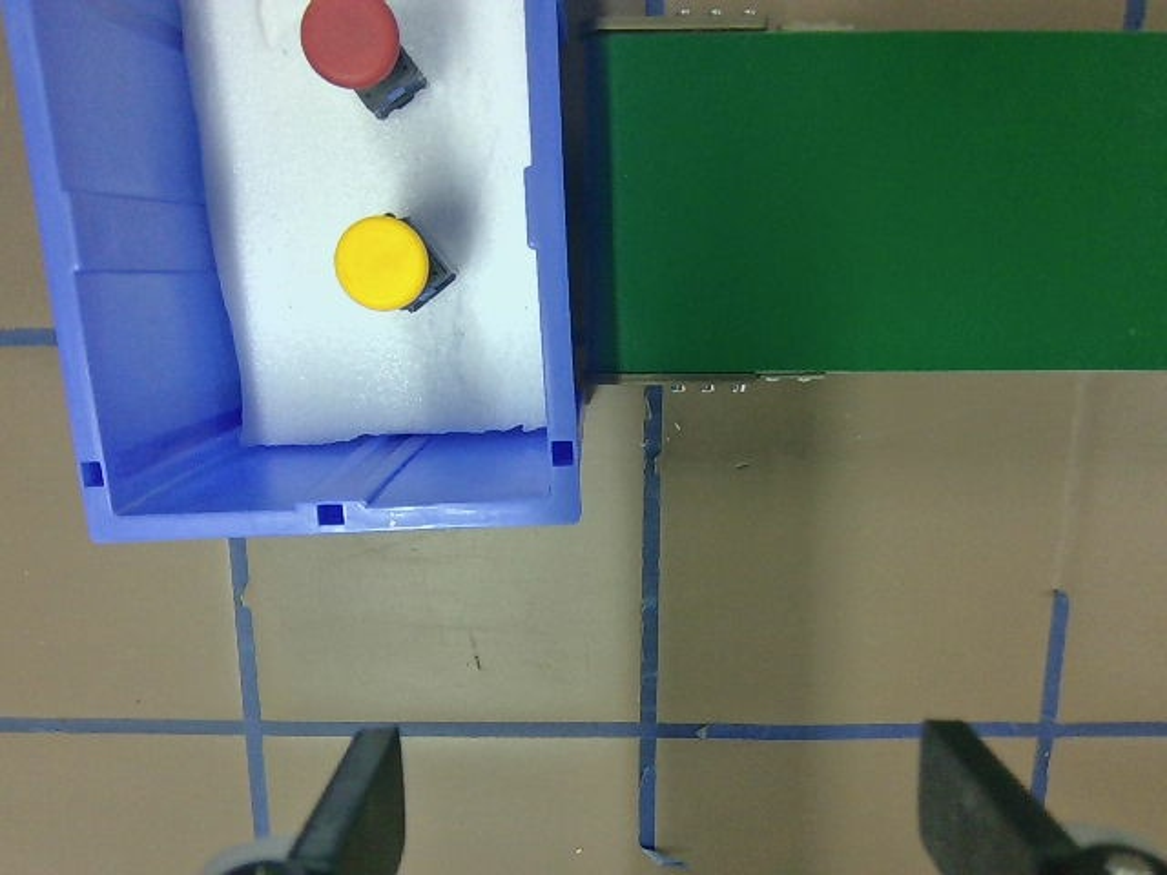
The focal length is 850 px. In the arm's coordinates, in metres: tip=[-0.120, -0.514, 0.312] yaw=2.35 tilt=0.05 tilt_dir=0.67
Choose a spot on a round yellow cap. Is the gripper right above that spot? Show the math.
Round yellow cap: at (383, 259)
Spot straight below the gripper: (617, 451)
Error right in the image: about -0.097 m
Error up in the image: about 0.101 m
Image right, in the arm's axes = (cos(yaw), sin(yaw)) = (cos(2.35), sin(2.35)) = (-0.703, 0.711)
Image up, in the arm's axes = (-sin(yaw), cos(yaw)) = (-0.711, -0.703)
Move = error right * image right + error up * image up = -0.097 * (-0.703, 0.711) + 0.101 * (-0.711, -0.703) = (-0.004, -0.140) m
Goal = tip + move = (-0.120, -0.514) + (-0.004, -0.140) = (-0.124, -0.654) m
Length of the move = sqrt((-0.004)^2 + (-0.140)^2) = 0.140 m
Lined up (within 0.02 m)? 0.140 >= 0.02, so no
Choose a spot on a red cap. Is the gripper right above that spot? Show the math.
Red cap: at (351, 37)
Spot straight below the gripper: (617, 451)
Error right in the image: about -0.104 m
Error up in the image: about 0.186 m
Image right, in the arm's axes = (cos(yaw), sin(yaw)) = (cos(2.35), sin(2.35)) = (-0.703, 0.711)
Image up, in the arm's axes = (-sin(yaw), cos(yaw)) = (-0.711, -0.703)
Move = error right * image right + error up * image up = -0.104 * (-0.703, 0.711) + 0.186 * (-0.711, -0.703) = (-0.059, -0.205) m
Goal = tip + move = (-0.120, -0.514) + (-0.059, -0.205) = (-0.179, -0.719) m
Length of the move = sqrt((-0.059)^2 + (-0.205)^2) = 0.213 m
Lined up (within 0.02 m)? 0.213 >= 0.02, so no
